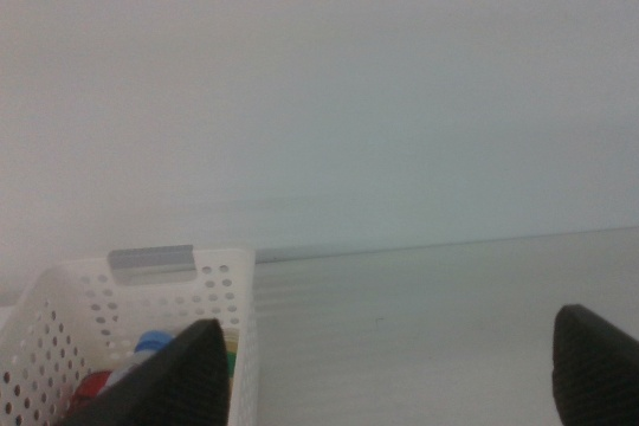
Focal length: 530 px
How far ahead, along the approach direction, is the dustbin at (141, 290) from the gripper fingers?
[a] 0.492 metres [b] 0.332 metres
b

